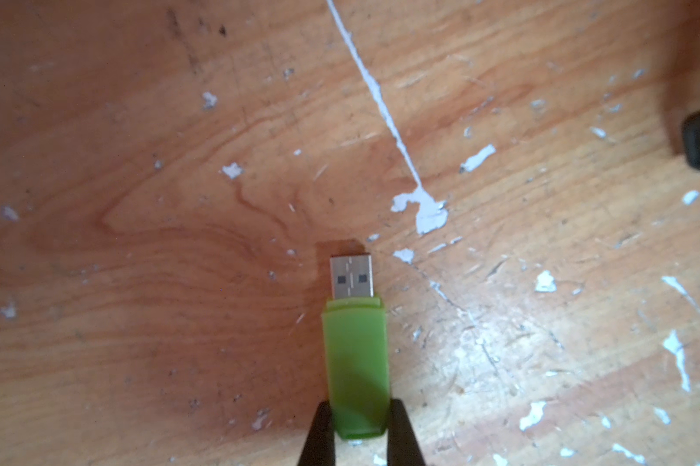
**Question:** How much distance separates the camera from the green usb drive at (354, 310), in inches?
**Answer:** Close to 3.3 inches.

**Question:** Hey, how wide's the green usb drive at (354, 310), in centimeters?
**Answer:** Around 1.8 centimeters, I'd say.

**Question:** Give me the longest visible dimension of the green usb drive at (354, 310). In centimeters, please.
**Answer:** Approximately 5.2 centimeters.

